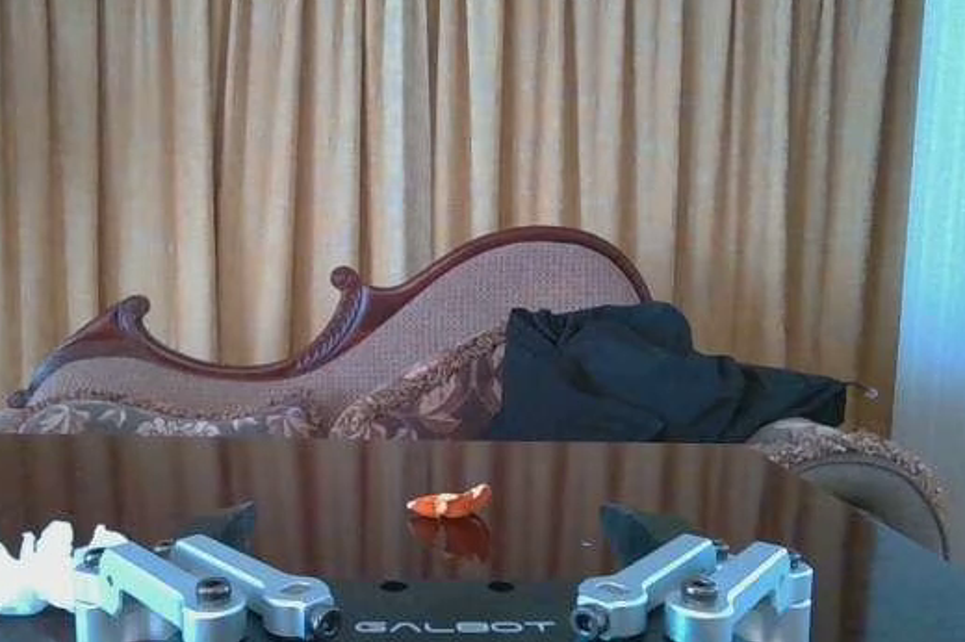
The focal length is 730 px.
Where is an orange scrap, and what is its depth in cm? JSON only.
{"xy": [450, 501], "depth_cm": 50.2}
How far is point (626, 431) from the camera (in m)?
1.122
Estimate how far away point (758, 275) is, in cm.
234.6
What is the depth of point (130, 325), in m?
1.890
